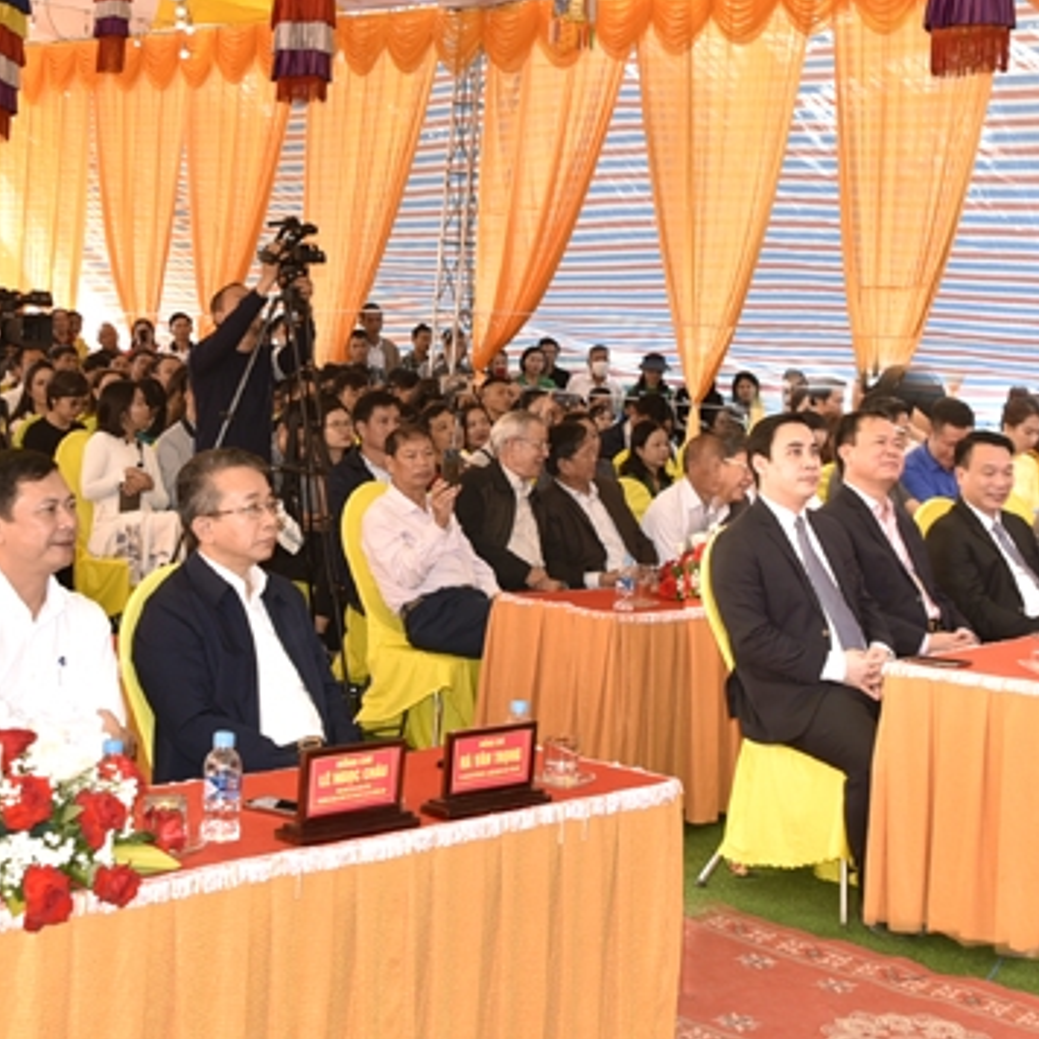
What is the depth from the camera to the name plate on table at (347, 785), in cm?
289.1
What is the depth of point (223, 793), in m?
2.90
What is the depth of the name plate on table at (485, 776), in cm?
306.4
